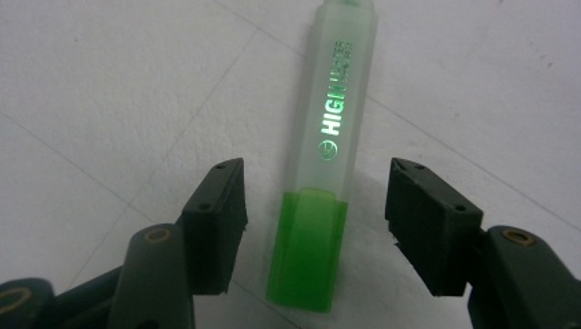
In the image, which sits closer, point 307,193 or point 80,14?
point 307,193

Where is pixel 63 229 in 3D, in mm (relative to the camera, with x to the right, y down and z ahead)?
(-93, 27, 121)

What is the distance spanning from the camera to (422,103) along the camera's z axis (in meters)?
0.129

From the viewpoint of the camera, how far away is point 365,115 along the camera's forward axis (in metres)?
0.128

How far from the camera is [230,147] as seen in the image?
125mm

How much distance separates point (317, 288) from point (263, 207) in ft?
0.124

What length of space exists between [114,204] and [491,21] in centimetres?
18.3

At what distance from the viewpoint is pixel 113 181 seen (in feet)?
0.404

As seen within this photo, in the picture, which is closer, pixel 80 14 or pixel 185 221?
pixel 185 221

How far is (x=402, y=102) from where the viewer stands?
128 mm

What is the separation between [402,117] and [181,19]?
0.347ft

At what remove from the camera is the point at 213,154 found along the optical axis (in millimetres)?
125

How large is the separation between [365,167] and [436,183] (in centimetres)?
4.6

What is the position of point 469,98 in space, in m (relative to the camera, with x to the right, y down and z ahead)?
(0.078, -0.029, 0.129)

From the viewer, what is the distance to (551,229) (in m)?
0.124

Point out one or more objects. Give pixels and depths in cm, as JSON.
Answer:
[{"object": "green highlighter", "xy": [322, 178], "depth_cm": 11.1}]

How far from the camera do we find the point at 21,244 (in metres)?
0.120

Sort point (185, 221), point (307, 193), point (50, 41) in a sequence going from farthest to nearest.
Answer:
point (50, 41) > point (307, 193) > point (185, 221)
